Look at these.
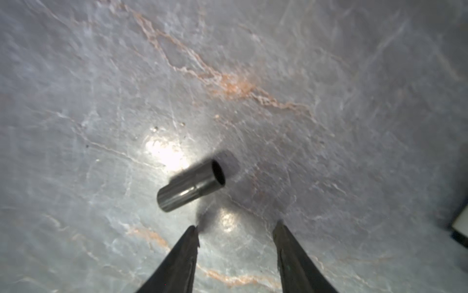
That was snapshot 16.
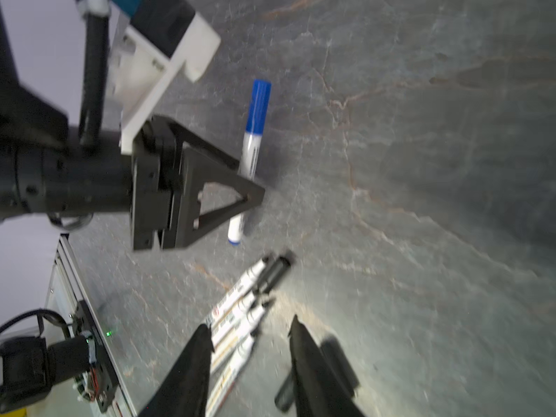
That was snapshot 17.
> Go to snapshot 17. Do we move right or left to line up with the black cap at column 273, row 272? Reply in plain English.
Pretty sure it's right.
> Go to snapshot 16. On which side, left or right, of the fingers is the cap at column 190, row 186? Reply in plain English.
Going by the photo, left.
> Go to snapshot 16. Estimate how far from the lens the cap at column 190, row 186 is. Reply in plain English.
8.4 centimetres or so.
